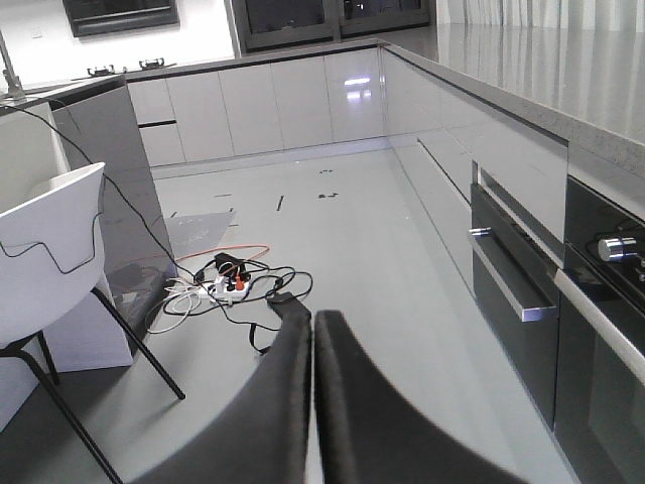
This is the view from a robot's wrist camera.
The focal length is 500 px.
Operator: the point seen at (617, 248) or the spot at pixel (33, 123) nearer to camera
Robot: point seen at (617, 248)
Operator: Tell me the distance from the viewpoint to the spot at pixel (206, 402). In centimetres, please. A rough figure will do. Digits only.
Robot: 151
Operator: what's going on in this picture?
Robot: it's an indoor view of a smooth grey floor with a tangle of cables and plugs on it, a white chair with dark legs on the left, and a long counter-topped unit on the right.
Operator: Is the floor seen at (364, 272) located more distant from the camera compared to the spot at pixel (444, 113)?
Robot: Yes
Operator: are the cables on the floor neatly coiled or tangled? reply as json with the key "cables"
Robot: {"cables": "tangled"}
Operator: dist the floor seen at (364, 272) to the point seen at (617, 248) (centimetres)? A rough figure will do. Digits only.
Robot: 146
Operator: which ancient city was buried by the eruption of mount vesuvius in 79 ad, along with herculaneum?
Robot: it was pompeii.
